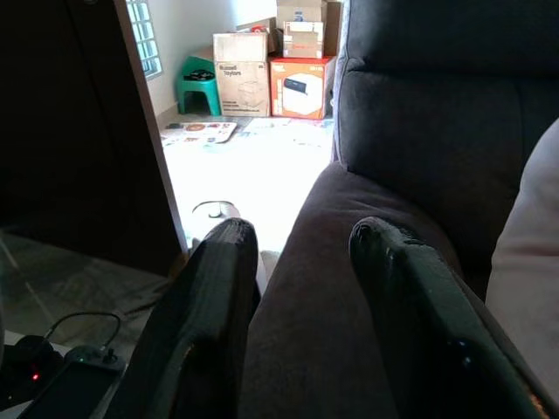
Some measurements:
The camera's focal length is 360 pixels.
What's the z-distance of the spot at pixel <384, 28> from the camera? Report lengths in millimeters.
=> 562
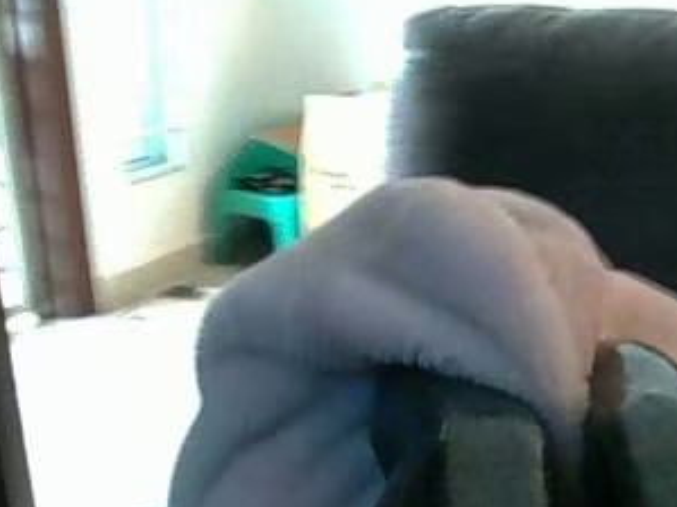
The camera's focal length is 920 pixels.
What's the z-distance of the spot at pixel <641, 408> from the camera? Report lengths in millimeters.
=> 71
